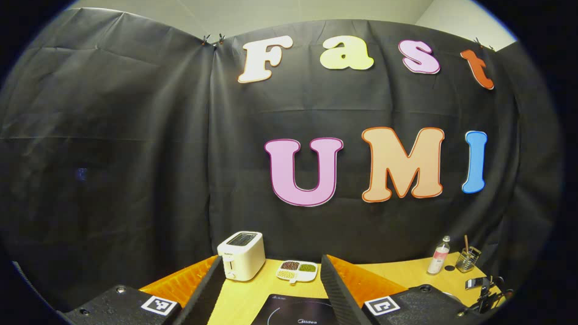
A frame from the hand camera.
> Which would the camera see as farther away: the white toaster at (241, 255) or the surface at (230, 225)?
the surface at (230, 225)
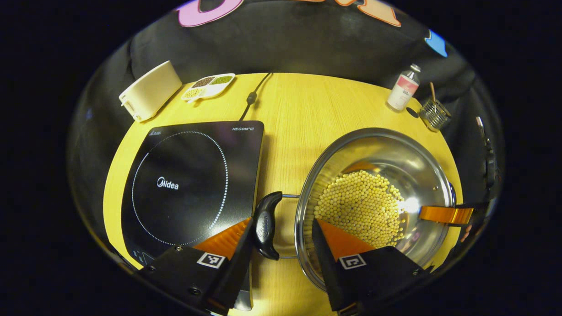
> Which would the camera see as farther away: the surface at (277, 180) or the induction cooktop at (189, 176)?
the surface at (277, 180)
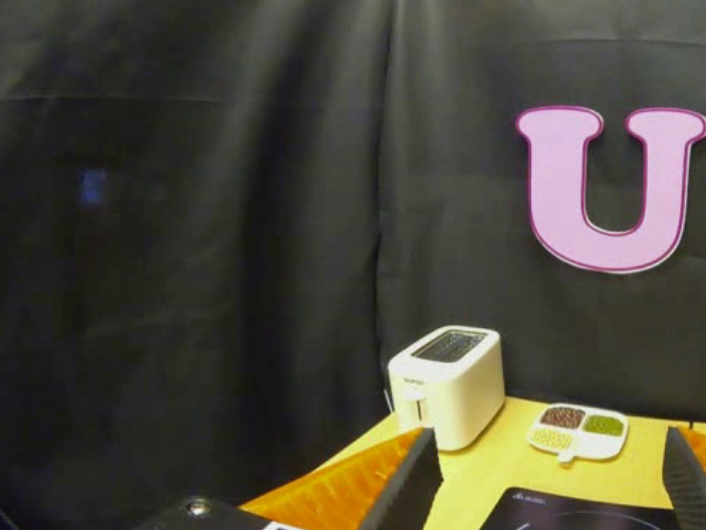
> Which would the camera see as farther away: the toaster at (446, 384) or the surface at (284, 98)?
the surface at (284, 98)
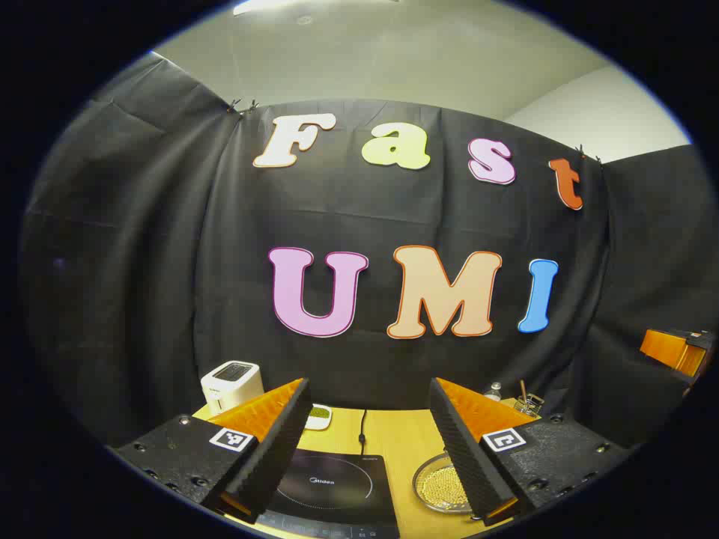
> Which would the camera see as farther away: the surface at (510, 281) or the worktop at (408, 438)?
the surface at (510, 281)
